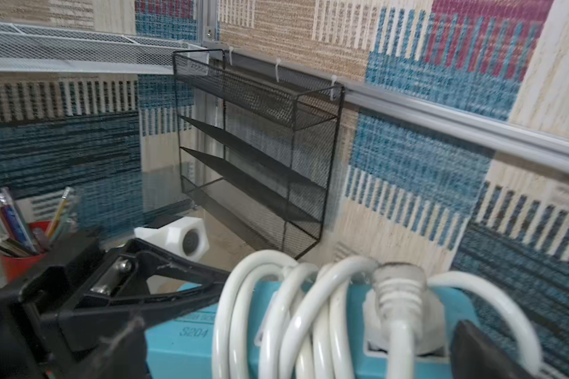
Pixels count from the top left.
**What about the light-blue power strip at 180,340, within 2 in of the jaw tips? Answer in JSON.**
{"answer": false}

